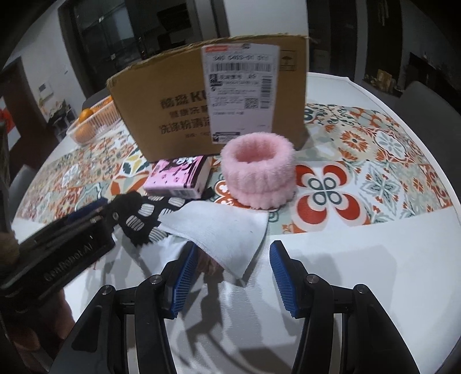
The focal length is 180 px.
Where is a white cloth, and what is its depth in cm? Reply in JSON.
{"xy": [229, 233], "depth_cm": 15.1}
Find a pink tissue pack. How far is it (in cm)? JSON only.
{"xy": [183, 177], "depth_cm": 18.3}
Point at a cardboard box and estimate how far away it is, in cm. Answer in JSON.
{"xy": [164, 85], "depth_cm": 15.3}
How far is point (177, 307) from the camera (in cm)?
6.9
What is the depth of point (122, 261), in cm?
16.4
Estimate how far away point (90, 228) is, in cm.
6.7
